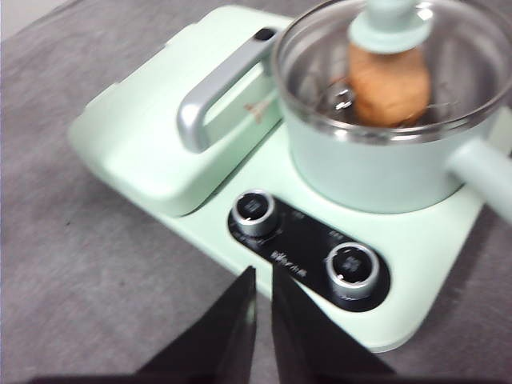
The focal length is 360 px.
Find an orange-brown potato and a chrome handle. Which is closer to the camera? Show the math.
Orange-brown potato: pixel (390, 84), depth ≈ 24.4 cm
Chrome handle: pixel (193, 110), depth ≈ 28.1 cm
Compare the depths: 24.4 < 28.1
Closer to the camera: orange-brown potato
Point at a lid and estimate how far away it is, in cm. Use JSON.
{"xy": [466, 48], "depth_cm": 24.8}
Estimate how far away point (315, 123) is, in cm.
22.8
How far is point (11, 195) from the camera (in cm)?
44.1
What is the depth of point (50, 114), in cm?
52.7
